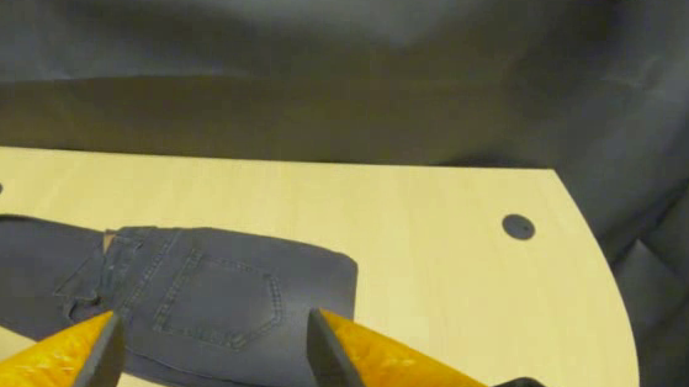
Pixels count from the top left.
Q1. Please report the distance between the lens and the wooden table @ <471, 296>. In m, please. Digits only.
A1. 0.465

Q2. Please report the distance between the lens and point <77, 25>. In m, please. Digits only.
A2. 0.392

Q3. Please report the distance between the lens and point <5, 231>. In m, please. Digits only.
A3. 0.408

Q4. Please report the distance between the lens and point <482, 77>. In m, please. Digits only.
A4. 0.515

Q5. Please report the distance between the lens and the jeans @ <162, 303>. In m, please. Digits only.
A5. 0.350

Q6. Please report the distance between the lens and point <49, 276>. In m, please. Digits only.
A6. 0.371

